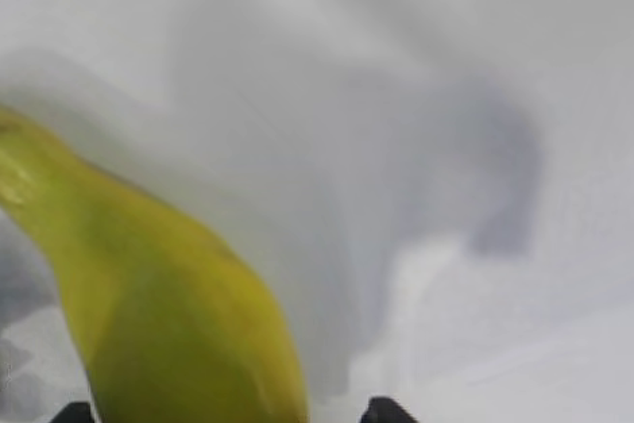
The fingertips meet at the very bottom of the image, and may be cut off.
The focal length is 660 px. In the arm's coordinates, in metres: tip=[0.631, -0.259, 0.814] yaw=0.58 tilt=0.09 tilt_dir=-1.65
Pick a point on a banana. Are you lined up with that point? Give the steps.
Banana: at (180, 333)
Going straight down, the gripper lands at: (222, 419)
Offset right in the image ≈ -0.007 m
Offset up in the image ≈ 0.025 m
Image right, in the arm's axes = (cos(yaw), sin(yaw)) = (cos(0.58), sin(0.58)) = (0.836, 0.548)
Image up, in the arm's axes = (-sin(yaw), cos(yaw)) = (-0.548, 0.836)
Move = offset right * image right + offset up * image up = -0.007 * (0.836, 0.548) + 0.025 * (-0.548, 0.836) = (-0.020, 0.017) m
Goal = tip + move = (0.631, -0.259) + (-0.020, 0.017) = (0.611, -0.242) m
Distance to move = sqrt((-0.020)^2 + 0.017^2) = 0.026 m
Lined up (within 0.02 m)? 0.026 >= 0.02, so no
